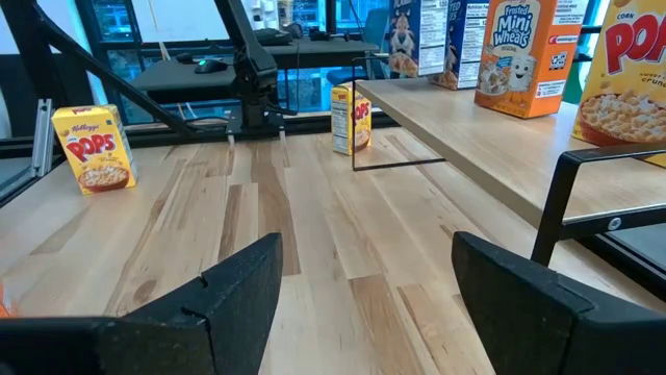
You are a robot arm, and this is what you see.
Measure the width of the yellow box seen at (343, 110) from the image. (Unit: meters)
The yellow box seen at (343, 110): about 0.076 meters.
